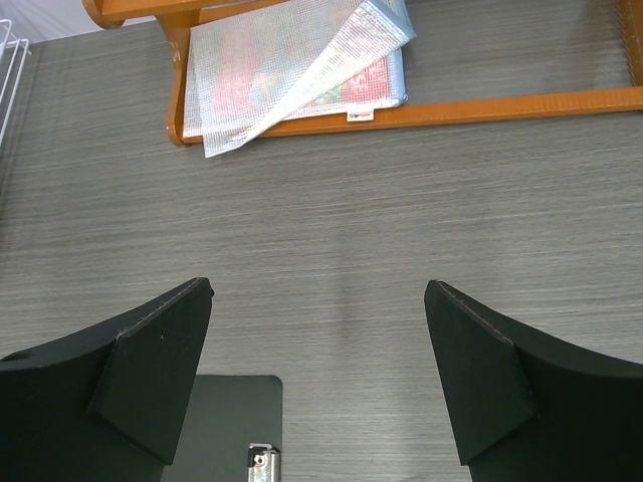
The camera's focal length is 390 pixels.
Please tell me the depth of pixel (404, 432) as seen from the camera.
33.4 centimeters

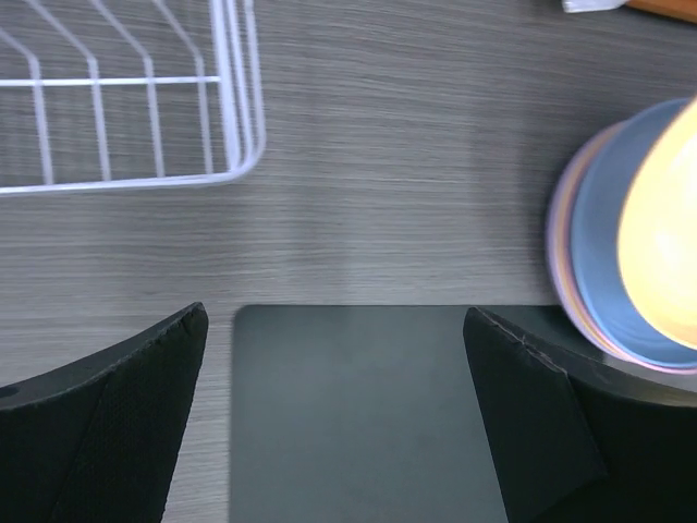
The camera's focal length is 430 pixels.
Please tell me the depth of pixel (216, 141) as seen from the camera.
28.6 centimeters

